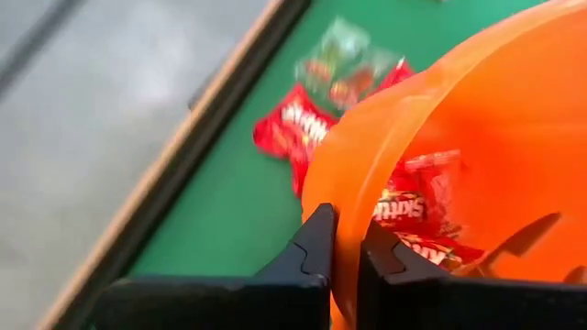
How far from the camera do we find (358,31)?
286 mm

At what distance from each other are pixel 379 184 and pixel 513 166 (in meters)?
0.135

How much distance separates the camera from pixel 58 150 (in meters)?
1.200

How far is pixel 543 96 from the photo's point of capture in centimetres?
13.6

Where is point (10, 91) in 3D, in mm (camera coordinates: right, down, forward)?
(-1230, -330, 1267)

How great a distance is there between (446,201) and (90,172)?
1342 mm

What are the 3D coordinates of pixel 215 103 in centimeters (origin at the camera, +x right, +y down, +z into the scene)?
(-7.0, -5.6, 25.7)

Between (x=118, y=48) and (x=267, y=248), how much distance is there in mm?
1425

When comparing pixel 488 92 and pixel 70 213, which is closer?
pixel 488 92

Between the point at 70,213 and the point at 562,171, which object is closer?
the point at 562,171

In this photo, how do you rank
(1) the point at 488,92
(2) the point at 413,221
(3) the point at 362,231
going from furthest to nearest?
(2) the point at 413,221, (1) the point at 488,92, (3) the point at 362,231

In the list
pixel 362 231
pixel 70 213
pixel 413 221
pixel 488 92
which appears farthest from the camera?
pixel 70 213

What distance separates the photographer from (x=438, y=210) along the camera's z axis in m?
0.185

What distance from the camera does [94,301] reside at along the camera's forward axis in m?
0.222

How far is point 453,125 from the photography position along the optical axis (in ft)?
0.533

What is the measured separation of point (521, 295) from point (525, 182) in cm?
16.9

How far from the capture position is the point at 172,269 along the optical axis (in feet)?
0.783

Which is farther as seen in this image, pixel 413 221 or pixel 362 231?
pixel 413 221

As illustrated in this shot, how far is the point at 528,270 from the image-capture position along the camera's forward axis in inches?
6.50

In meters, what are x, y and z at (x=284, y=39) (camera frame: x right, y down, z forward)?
(-0.011, -0.122, 0.282)

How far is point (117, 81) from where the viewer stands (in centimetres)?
125.8

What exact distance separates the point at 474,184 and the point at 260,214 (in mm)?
157

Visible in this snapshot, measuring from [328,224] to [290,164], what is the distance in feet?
0.564
